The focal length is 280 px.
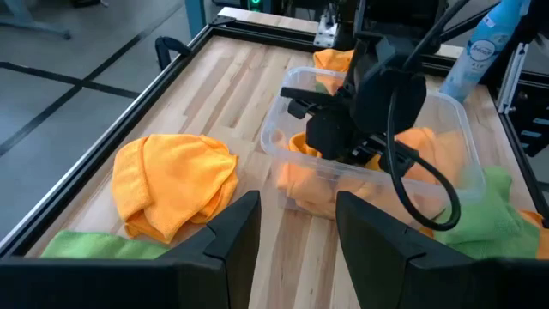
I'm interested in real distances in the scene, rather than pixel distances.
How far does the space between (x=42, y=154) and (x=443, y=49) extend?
1985 mm

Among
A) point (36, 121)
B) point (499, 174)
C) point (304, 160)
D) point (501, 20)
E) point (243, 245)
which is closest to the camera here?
point (243, 245)

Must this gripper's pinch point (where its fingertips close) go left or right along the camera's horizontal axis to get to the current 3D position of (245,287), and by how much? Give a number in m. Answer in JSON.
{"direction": "left", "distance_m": 0.019}

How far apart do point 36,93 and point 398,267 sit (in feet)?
8.24

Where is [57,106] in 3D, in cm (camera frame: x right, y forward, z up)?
(-145.2, 181.8, 33.8)

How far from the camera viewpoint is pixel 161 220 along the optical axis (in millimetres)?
366

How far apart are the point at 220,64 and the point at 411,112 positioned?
543 mm

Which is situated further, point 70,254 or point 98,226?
point 98,226

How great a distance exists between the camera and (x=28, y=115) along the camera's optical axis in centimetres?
175.1

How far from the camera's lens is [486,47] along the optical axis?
532 millimetres

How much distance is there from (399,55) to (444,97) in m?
0.23

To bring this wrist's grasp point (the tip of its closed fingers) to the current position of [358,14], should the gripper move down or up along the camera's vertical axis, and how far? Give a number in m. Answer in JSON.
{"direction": "up", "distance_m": 0.158}

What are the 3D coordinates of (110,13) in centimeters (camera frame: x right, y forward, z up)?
(-164.4, 271.8, 142.1)

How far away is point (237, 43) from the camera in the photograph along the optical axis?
0.76 metres

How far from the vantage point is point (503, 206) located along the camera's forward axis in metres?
0.32

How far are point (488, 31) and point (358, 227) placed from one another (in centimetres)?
63.0

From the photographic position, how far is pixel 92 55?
2.23 m

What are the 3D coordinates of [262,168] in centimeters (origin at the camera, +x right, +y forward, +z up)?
(-2.5, 48.7, -2.0)

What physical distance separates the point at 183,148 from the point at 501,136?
63.1 centimetres

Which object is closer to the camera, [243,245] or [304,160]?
[243,245]

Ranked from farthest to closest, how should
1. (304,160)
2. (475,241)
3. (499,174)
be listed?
(499,174)
(475,241)
(304,160)

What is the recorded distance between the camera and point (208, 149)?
0.49 meters

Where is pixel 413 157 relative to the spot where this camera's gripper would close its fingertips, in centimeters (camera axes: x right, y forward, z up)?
(14.4, 20.3, 1.9)

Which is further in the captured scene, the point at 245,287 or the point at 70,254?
the point at 70,254

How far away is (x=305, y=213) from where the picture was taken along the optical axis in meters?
0.43

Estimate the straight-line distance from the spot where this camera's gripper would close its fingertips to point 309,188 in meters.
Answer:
0.26

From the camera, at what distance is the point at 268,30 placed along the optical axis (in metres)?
0.78
